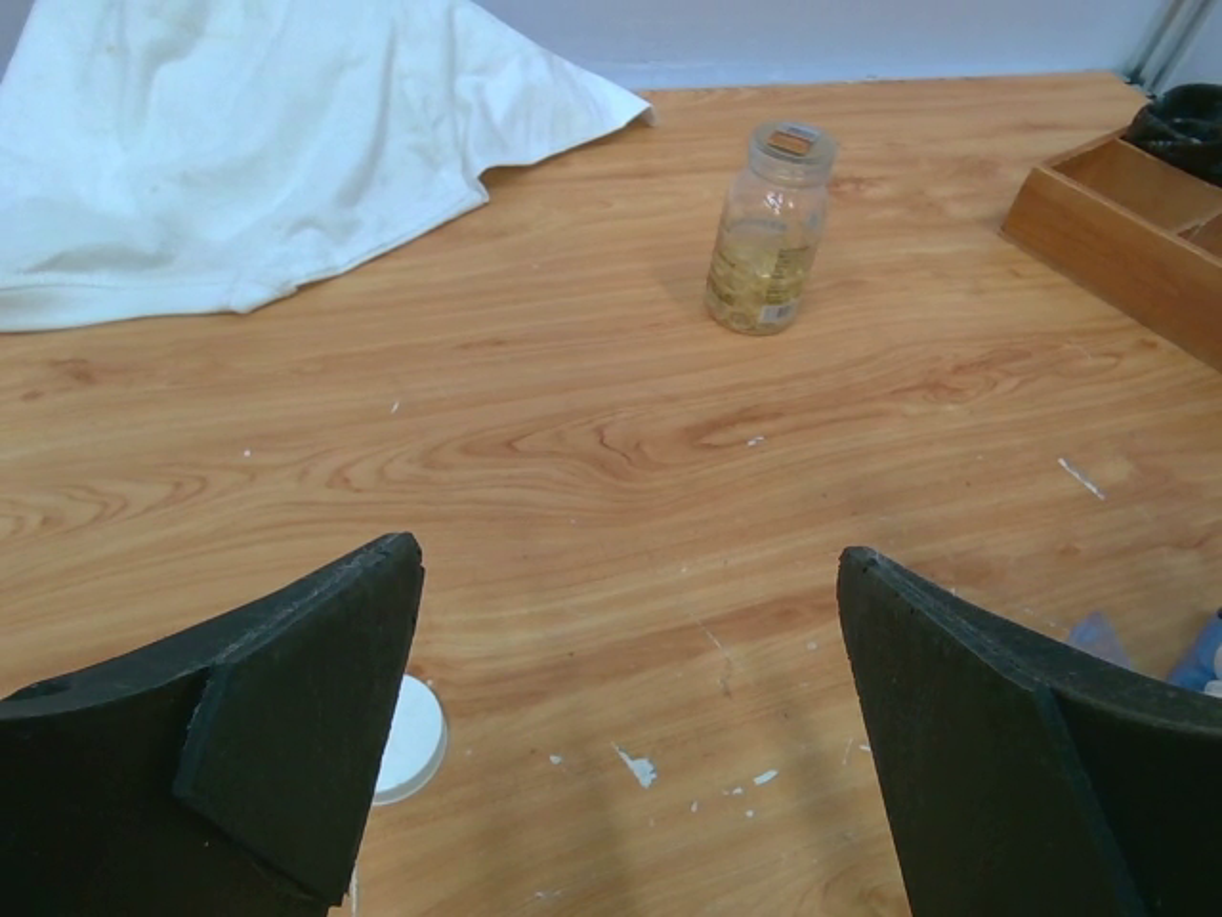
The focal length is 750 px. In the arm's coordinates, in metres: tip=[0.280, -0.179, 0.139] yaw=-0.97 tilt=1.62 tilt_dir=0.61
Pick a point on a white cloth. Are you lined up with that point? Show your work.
White cloth: at (210, 153)
Going straight down, the gripper lands at: (583, 785)
Offset right in the image ≈ -0.220 m
Offset up in the image ≈ 0.296 m
Image right, in the arm's axes = (cos(yaw), sin(yaw)) = (cos(-0.97), sin(-0.97)) = (0.565, -0.825)
Image up, in the arm's axes = (-sin(yaw), cos(yaw)) = (0.825, 0.565)
Move = offset right × image right + offset up × image up = -0.220 × (0.565, -0.825) + 0.296 × (0.825, 0.565) = (0.120, 0.349) m
Target = tip + move = (0.280, -0.179) + (0.120, 0.349) = (0.400, 0.170) m
Length of the move = √(0.120² + 0.349²) = 0.369 m
Lined up (within 0.02 m)? 0.369 ≥ 0.02, so no
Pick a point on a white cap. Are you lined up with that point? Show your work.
White cap: at (413, 753)
Going straight down, the gripper lands at: (583, 785)
Offset right in the image ≈ -0.054 m
Offset up in the image ≈ 0.003 m
Image right, in the arm's axes = (cos(yaw), sin(yaw)) = (cos(-0.97), sin(-0.97)) = (0.565, -0.825)
Image up, in the arm's axes = (-sin(yaw), cos(yaw)) = (0.825, 0.565)
Move = offset right × image right + offset up × image up = -0.054 × (0.565, -0.825) + 0.003 × (0.825, 0.565) = (-0.028, 0.046) m
Target = tip + move = (0.280, -0.179) + (-0.028, 0.046) = (0.252, -0.133) m
Length of the move = √((-0.028)² + 0.046²) = 0.054 m
Lined up (within 0.02 m)? 0.054 ≥ 0.02, so no
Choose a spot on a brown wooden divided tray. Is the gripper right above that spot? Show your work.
Brown wooden divided tray: at (1104, 211)
Going straight down, the gripper lands at: (583, 785)
Offset right in the image ≈ 0.278 m
Offset up in the image ≈ 0.316 m
Image right, in the arm's axes = (cos(yaw), sin(yaw)) = (cos(-0.97), sin(-0.97)) = (0.565, -0.825)
Image up, in the arm's axes = (-sin(yaw), cos(yaw)) = (0.825, 0.565)
Move = offset right × image right + offset up × image up = 0.278 × (0.565, -0.825) + 0.316 × (0.825, 0.565) = (0.418, -0.051) m
Target = tip + move = (0.280, -0.179) + (0.418, -0.051) = (0.698, -0.230) m
Length of the move = √(0.418² + (-0.051)²) = 0.421 m
Lined up (within 0.02 m)? 0.421 ≥ 0.02, so no
